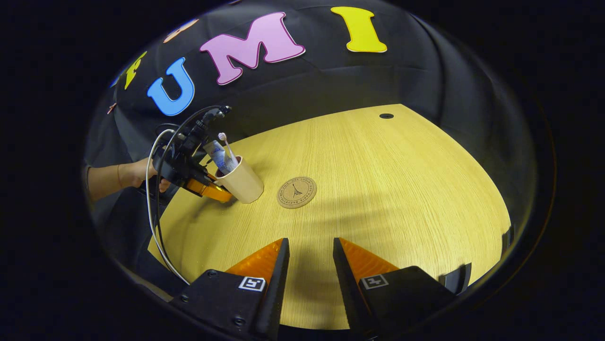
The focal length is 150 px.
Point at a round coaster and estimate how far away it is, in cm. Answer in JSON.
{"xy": [297, 192], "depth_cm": 31.1}
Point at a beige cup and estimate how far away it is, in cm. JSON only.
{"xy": [240, 181], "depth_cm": 30.4}
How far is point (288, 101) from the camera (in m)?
0.542
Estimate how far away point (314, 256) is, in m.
0.194
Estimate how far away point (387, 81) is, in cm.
42.2
